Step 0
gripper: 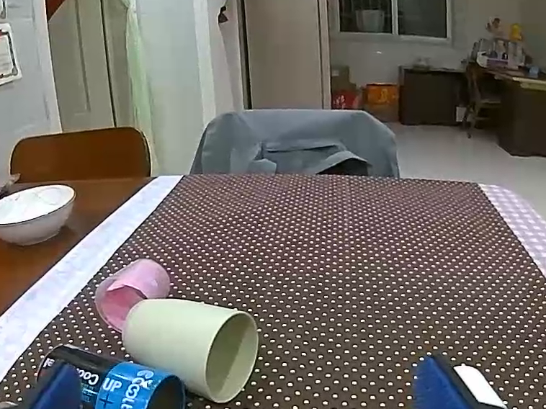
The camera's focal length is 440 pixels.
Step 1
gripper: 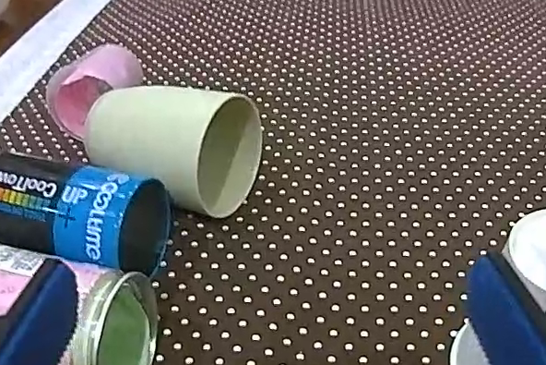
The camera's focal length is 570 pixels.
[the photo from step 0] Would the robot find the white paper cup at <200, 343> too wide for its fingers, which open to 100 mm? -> No
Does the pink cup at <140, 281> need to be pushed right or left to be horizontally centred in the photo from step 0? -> right
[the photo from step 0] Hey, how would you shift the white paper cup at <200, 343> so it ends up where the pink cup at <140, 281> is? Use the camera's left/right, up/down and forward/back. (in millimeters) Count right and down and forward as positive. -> [-74, -37, 117]
